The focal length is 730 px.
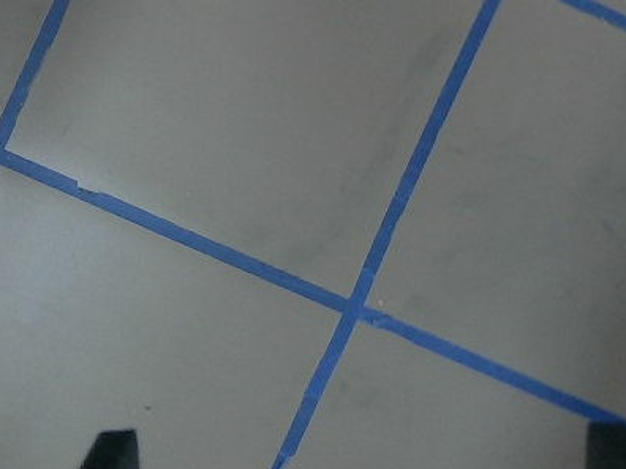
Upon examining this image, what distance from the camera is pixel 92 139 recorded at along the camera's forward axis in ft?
1.483

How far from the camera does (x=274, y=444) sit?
0.480 metres

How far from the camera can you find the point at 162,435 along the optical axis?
1.563ft

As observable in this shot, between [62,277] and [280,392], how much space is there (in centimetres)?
15.6

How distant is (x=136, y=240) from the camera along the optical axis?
0.461 metres

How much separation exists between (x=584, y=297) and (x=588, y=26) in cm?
17.4

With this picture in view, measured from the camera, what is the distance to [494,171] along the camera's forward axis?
0.464m

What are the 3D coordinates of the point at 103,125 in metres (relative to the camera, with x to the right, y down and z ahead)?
(-0.131, -0.068, 0.451)

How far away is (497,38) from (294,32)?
5.04 inches

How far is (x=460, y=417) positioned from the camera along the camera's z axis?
48.3 cm

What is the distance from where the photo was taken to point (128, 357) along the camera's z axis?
46.9 centimetres

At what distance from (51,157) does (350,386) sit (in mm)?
238

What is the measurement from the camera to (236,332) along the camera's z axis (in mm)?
470

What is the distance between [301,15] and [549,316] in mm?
250

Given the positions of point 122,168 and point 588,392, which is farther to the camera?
point 588,392

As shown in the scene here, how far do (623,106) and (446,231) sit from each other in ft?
0.455

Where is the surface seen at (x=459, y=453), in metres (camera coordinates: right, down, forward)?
(0.094, 0.141, 0.486)

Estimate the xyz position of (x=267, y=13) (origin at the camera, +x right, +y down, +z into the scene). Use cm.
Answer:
(-2.8, -13.8, 44.7)

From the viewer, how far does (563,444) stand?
0.488 m
